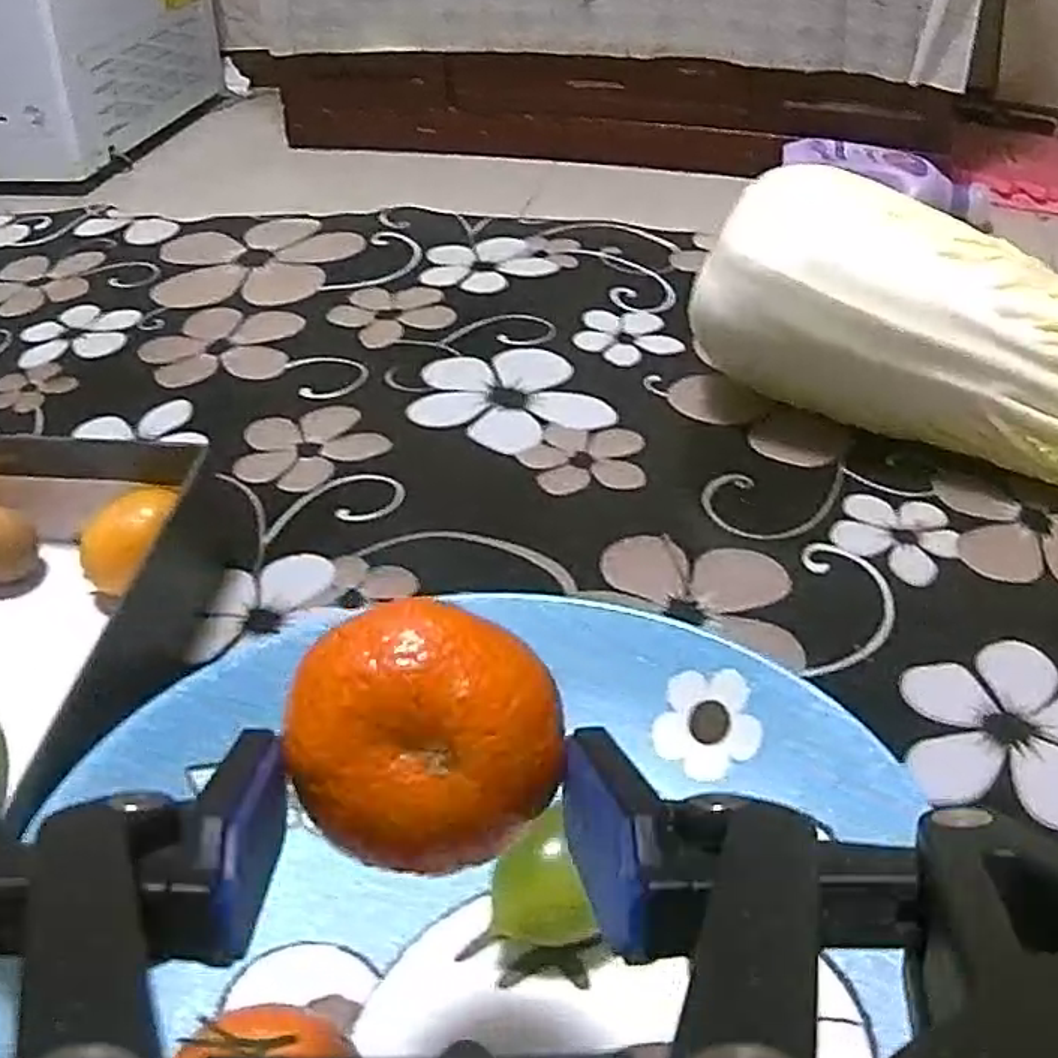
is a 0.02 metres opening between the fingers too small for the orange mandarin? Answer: Yes
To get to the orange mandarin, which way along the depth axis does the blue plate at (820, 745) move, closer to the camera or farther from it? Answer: closer
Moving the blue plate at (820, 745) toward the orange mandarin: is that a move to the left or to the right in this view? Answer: left
